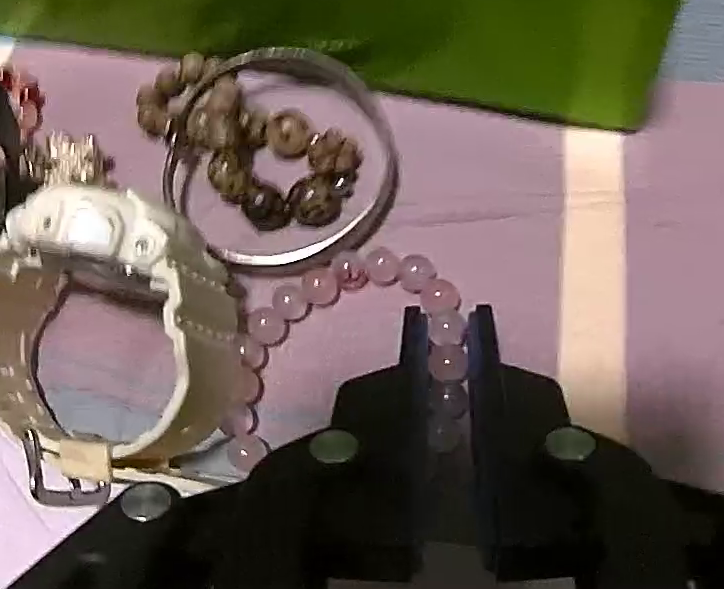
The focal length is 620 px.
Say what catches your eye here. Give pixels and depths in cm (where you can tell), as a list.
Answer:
- white watch (111, 312): 14.5 cm
- striped cloth (711, 222): 13.3 cm
- pink bead bracelet (351, 312)

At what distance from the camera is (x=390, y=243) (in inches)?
5.68

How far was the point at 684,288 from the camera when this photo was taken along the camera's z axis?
129 millimetres

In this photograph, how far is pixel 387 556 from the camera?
0.071 m

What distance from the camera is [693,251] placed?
132mm

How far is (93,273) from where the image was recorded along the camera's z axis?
0.126 meters

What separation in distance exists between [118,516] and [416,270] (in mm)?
89

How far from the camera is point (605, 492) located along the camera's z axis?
0.071 metres

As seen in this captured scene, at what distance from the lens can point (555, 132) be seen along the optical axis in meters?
0.149

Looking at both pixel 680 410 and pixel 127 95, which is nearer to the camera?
pixel 680 410

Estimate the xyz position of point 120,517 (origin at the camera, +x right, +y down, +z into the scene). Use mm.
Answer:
(-31, 30, 72)

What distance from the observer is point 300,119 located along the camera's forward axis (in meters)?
0.151

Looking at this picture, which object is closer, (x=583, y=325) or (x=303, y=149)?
(x=583, y=325)

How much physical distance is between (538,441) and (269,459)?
0.038 meters

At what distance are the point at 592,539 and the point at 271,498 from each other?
39 millimetres

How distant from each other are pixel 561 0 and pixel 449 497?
0.105m

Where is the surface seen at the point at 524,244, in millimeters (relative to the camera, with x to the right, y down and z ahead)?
(38, -11, 140)

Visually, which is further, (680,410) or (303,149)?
(303,149)
